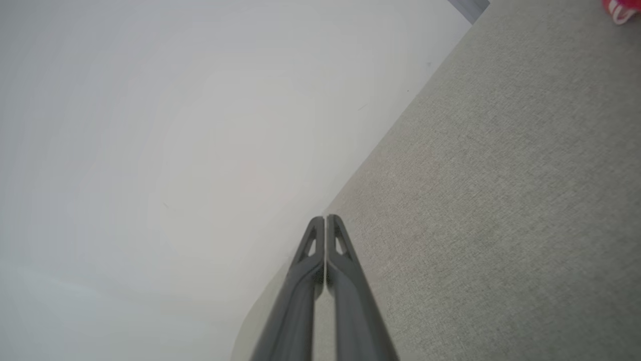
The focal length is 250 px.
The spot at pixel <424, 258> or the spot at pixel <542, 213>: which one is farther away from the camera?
The spot at pixel <424, 258>, I'd say.
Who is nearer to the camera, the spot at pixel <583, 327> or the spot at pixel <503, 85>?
Closer: the spot at pixel <583, 327>
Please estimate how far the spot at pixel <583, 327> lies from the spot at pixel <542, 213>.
They're about 6.4 cm apart.
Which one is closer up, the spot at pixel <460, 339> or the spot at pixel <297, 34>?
I'd say the spot at pixel <460, 339>.
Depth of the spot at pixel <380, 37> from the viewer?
It's about 49.9 cm away.
